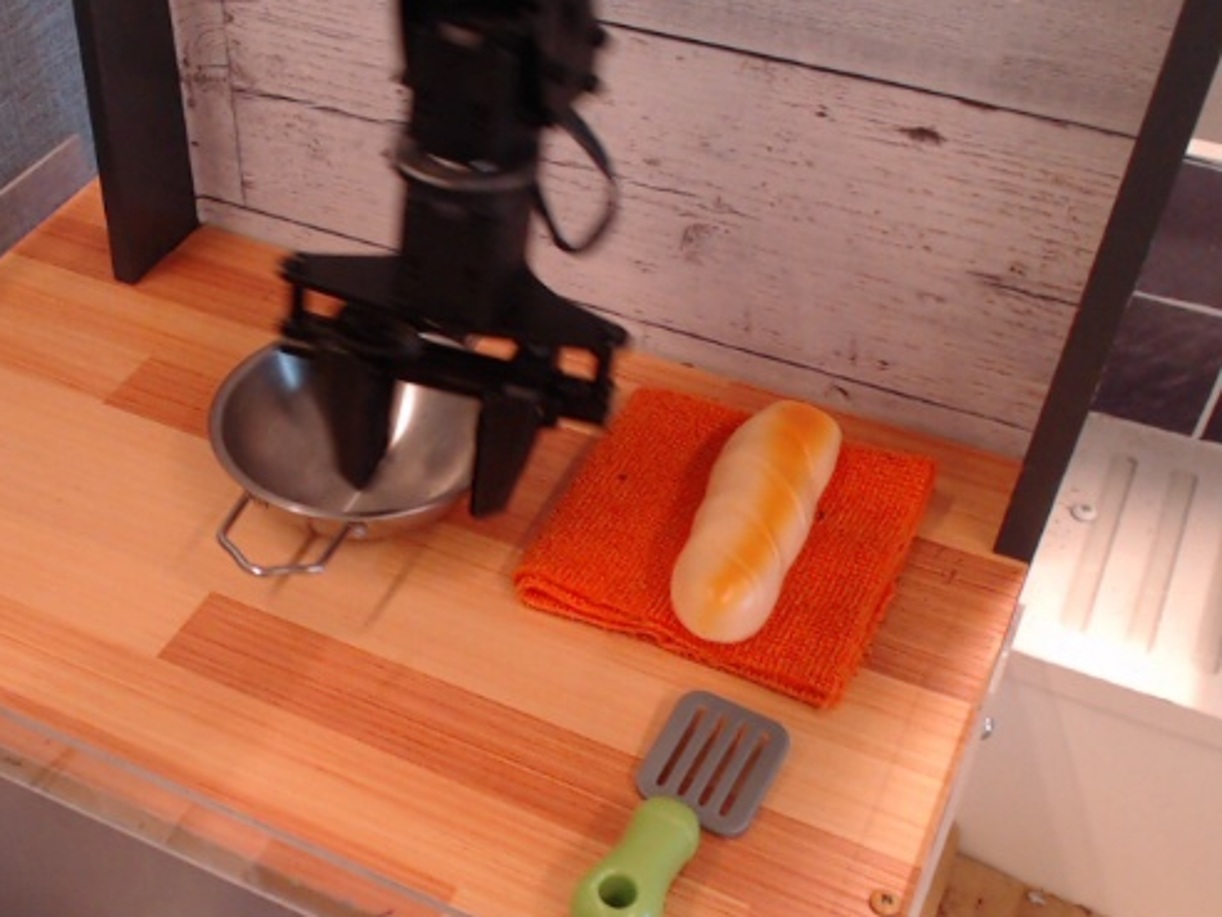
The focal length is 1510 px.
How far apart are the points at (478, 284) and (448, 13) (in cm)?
7.0
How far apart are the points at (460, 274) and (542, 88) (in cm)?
5.7
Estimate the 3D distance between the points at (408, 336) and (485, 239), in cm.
5.1
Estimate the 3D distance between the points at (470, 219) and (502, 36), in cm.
4.8
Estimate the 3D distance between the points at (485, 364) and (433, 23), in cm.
10.0
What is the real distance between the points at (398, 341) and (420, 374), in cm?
1.1
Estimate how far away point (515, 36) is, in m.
0.37
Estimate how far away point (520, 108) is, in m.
0.38
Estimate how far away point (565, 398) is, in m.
0.43
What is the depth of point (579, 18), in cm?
37.2
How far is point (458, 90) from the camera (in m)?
0.38
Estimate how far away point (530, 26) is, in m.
0.38
